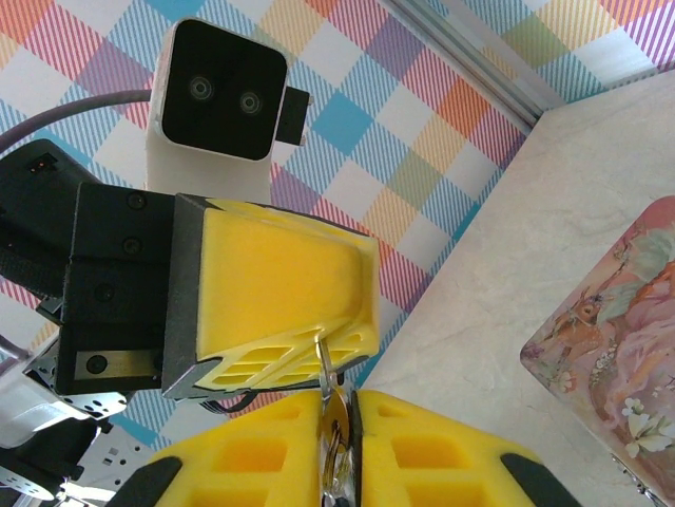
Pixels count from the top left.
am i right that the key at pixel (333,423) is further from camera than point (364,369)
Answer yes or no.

no

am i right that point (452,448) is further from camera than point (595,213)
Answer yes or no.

no

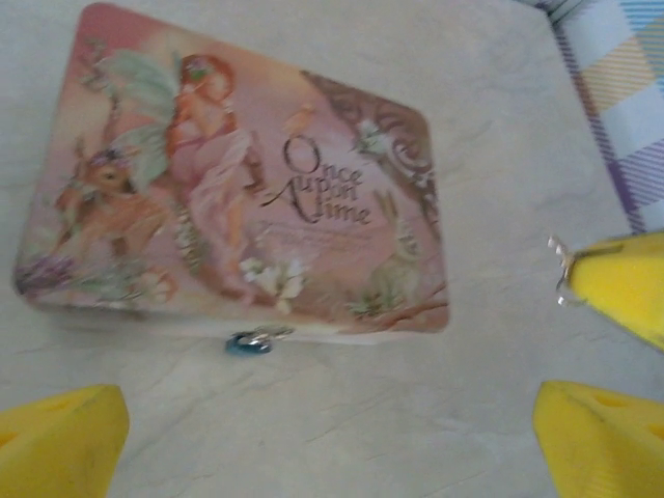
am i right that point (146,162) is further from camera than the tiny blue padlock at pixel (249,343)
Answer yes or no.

no

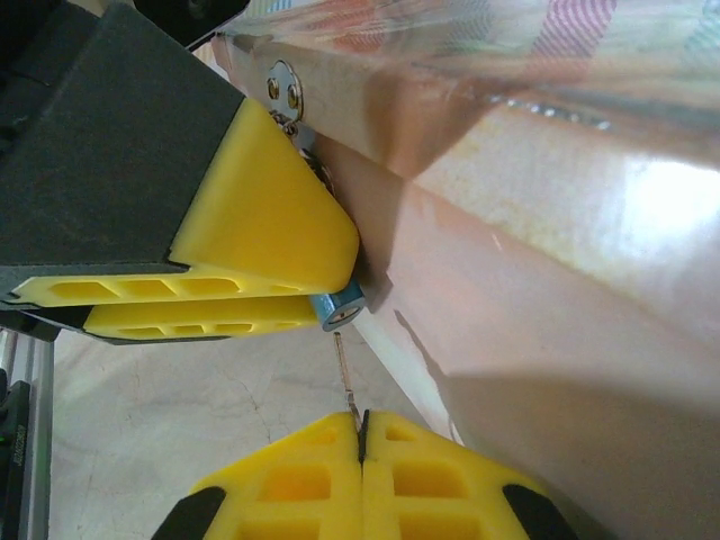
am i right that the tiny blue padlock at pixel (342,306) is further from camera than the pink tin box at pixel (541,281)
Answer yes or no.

yes

